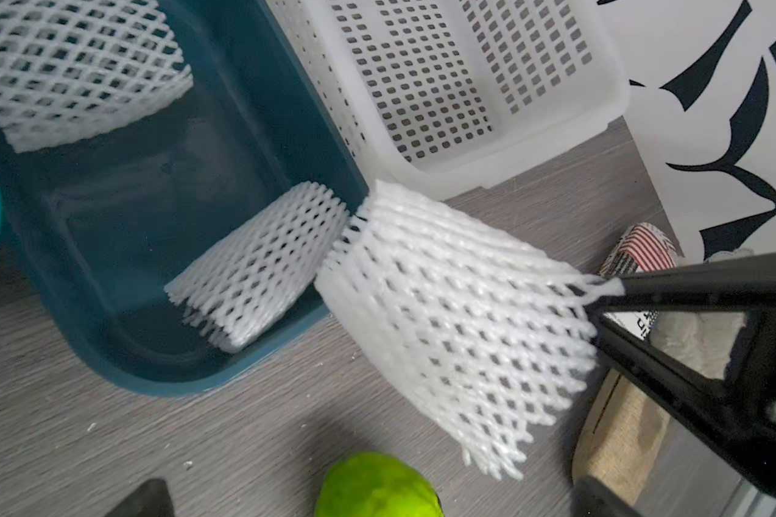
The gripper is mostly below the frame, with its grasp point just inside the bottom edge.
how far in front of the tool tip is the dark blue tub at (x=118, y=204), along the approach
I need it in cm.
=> 16.7
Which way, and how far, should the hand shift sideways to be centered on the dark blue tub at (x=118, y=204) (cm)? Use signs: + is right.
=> -14.2
